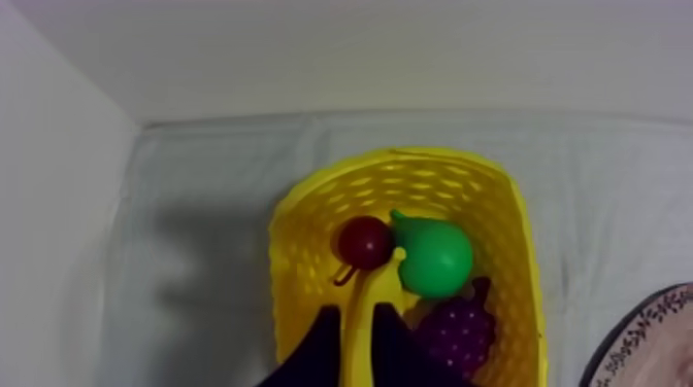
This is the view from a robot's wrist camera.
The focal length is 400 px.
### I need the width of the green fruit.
0.05 m

